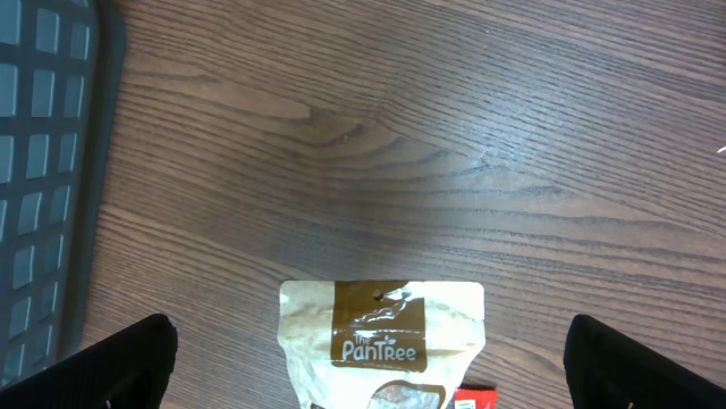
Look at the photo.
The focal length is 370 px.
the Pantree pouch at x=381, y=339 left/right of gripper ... right
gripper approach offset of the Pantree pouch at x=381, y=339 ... 13 cm
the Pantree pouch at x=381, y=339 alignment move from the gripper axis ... right: 1 cm / down: 14 cm
